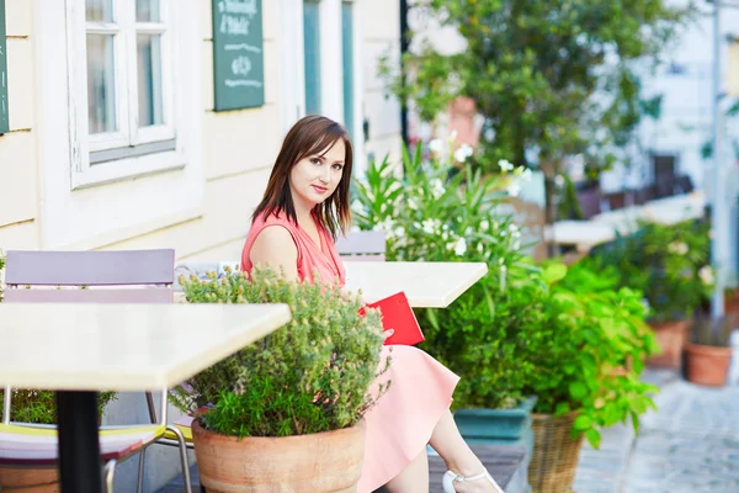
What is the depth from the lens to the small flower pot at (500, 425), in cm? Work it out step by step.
Edges: (454, 416), (531, 422)
Physical size across the line of sight ≈ 30.4 cm
Size in the image = √((531 − 454)² + (422 − 416)²) = 77 px
Focal length ≈ 1220 px
Depth = focal length × physical size ÷ size in the image = 1220 × 30.4 ÷ 77 = 481.7 cm
